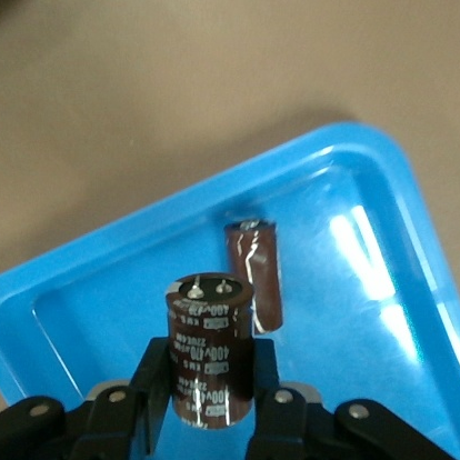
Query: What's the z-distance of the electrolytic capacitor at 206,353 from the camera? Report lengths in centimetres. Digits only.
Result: 13.8
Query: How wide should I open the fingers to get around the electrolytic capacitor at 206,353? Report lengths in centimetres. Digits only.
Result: 2.8
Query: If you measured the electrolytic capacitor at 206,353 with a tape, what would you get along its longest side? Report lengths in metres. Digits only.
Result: 0.052
